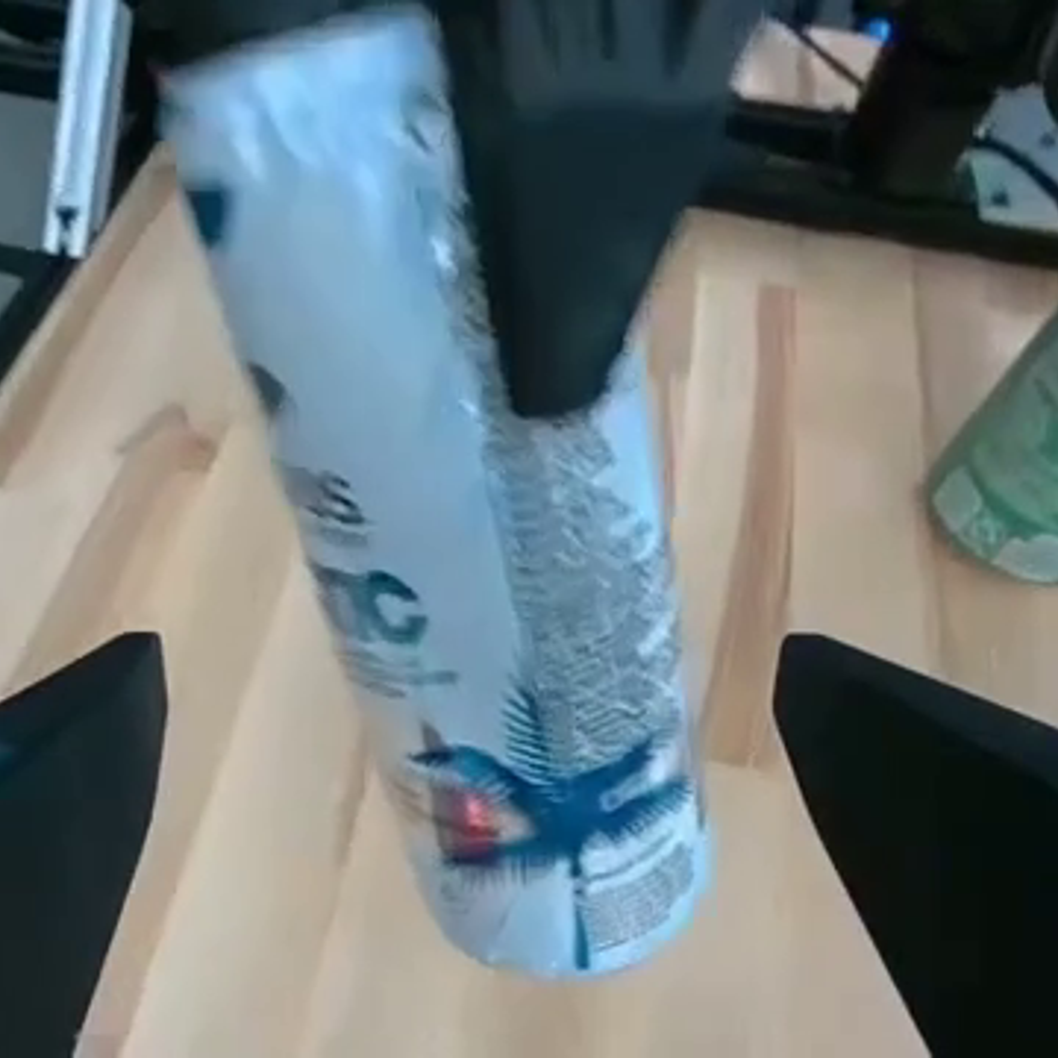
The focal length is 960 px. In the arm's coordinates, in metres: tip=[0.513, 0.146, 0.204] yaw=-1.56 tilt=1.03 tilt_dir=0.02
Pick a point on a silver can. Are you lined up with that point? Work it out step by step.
Silver can: pixel (483, 559)
Spot straight below the gripper: (475, 849)
Error right in the image ≈ -0.001 m
Error up in the image ≈ 0.022 m
Image right, in the arm's axes = (cos(yaw), sin(yaw)) = (cos(-1.56), sin(-1.56)) = (0.011, -1.000)
Image up, in the arm's axes = (-sin(yaw), cos(yaw)) = (1.000, 0.011)
Move = error right · image right + error up · image up = -0.001 · (0.011, -1.000) + 0.022 · (1.000, 0.011) = (0.022, 0.001) m
New position = tip + move = (0.513, 0.146) + (0.022, 0.001) = (0.535, 0.147) m
Distance to move = √(0.022² + 0.001²) = 0.022 m
Lined up (within 0.02 m)? 0.022 ≥ 0.02, so no
